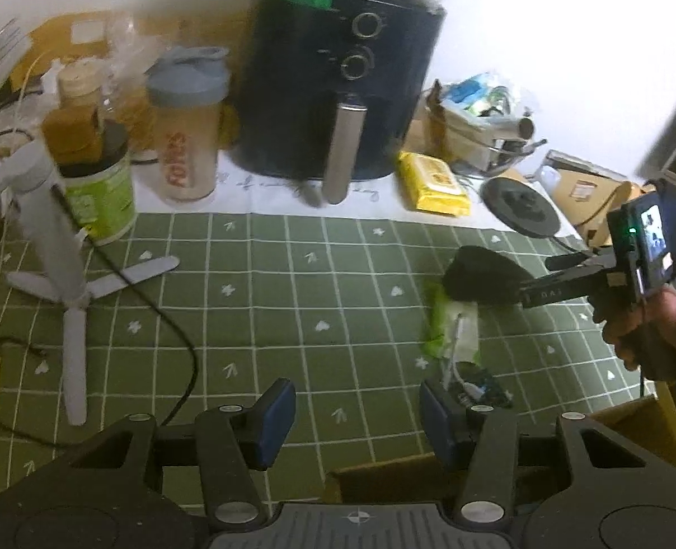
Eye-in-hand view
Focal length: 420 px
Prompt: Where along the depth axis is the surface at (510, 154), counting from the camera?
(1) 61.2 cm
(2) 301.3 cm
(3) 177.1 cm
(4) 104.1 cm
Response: (1) 61.2 cm

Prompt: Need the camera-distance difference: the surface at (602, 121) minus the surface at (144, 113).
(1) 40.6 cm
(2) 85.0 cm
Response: (1) 40.6 cm

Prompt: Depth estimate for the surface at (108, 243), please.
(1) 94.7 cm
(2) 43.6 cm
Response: (2) 43.6 cm

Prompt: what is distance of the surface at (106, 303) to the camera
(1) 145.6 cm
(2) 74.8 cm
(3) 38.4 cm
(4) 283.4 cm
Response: (3) 38.4 cm

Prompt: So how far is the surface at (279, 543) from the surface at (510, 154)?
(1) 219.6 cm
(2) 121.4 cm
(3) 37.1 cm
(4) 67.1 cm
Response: (4) 67.1 cm

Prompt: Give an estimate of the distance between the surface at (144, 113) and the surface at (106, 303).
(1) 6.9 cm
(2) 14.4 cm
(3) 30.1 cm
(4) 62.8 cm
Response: (3) 30.1 cm

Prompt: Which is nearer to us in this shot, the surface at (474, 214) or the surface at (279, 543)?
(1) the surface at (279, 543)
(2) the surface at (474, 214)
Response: (1) the surface at (279, 543)

